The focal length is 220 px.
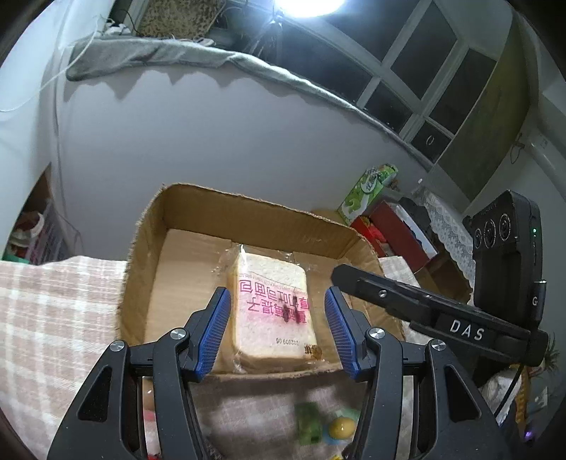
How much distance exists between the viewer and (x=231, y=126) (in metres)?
0.507

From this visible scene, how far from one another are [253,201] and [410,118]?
2118 mm

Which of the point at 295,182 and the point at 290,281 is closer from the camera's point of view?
the point at 290,281

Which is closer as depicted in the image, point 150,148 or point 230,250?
point 230,250

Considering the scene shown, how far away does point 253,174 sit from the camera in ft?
2.147

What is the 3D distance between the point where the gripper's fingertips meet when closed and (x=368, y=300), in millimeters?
58

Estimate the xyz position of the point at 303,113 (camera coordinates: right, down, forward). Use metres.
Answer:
(0.071, -0.344, 0.546)

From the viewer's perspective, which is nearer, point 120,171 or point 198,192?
point 198,192

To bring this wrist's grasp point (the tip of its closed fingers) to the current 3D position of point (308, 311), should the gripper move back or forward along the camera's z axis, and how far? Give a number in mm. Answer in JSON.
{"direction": "forward", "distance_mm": 68}

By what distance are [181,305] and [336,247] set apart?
0.215 metres

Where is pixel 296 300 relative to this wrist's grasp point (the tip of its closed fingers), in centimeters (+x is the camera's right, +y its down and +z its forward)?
(1.7, 2.7, 6.9)

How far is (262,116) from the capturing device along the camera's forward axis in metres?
0.516

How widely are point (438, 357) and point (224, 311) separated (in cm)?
10.1

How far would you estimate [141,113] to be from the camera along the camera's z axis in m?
0.382

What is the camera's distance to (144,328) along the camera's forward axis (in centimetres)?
14.6

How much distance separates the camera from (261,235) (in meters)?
0.261

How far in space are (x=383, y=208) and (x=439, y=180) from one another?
1.895 feet

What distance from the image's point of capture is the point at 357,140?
68.0cm

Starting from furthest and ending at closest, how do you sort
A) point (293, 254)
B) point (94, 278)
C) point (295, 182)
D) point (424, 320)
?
point (295, 182) > point (293, 254) > point (94, 278) > point (424, 320)

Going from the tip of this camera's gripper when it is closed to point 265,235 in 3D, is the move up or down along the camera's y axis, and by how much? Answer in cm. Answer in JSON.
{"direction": "up", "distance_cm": 3.5}

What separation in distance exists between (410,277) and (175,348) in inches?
17.66

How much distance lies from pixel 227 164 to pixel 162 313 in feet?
1.665

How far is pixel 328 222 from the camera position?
0.268 meters

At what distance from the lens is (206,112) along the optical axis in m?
0.453

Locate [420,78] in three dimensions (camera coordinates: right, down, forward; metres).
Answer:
(1.217, -1.350, 1.199)

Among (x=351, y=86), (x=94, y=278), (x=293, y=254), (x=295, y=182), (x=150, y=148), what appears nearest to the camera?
(x=94, y=278)

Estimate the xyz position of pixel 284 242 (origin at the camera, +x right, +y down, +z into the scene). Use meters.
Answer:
(0.008, 0.009, 0.275)
